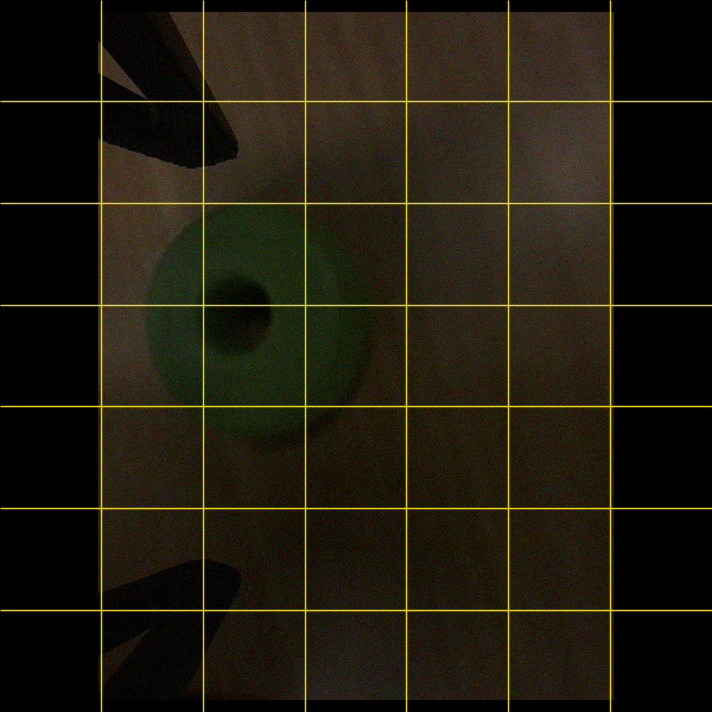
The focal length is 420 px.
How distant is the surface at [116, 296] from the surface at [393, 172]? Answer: ~0.087 meters
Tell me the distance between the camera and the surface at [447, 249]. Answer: ~0.096 meters
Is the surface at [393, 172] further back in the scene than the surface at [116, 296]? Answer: no
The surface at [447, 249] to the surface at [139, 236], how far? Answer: ~0.088 meters
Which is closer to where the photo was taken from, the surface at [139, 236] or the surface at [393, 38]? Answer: the surface at [393, 38]
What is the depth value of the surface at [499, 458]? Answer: ~0.093 meters
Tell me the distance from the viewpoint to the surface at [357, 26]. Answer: ~0.102 meters
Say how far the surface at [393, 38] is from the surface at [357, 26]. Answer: ~0.010 meters
